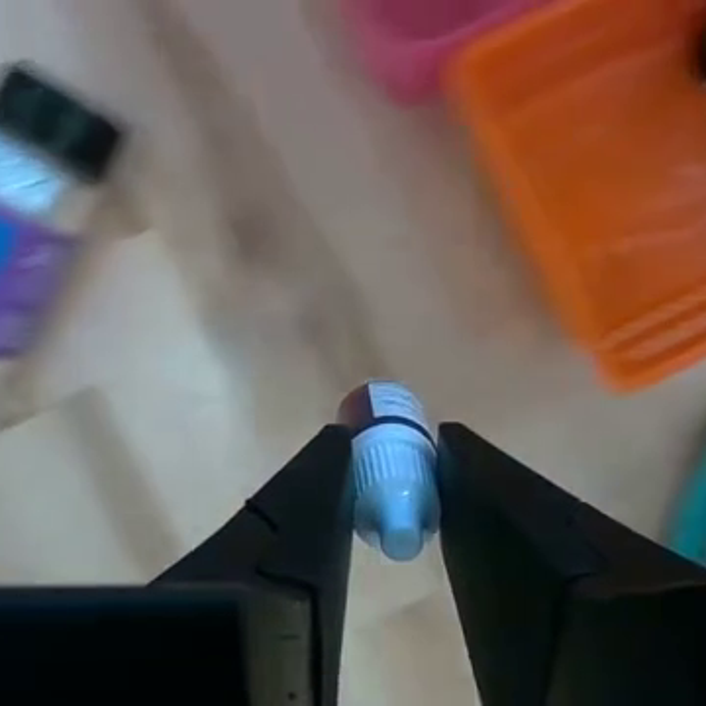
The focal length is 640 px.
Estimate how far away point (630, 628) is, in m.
0.048
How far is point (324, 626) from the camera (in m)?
0.068
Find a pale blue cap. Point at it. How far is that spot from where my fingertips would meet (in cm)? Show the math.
Where the fingertips would meet: at (405, 459), depth ≈ 10.9 cm
Pale blue cap: at (391, 471), depth ≈ 9.9 cm
Forward = object depth − fingertip depth = 9.9 − 10.9 = -1.0 cm
Right of the fingertips ≈ -0.3 cm
Down from the fingertips ≈ 0.0 cm
Straight-line distance = √(forward² + right² + down²) = √((-1.0)² + (-0.3)² + 0.0²) = 1.0 cm
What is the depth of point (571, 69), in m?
0.231
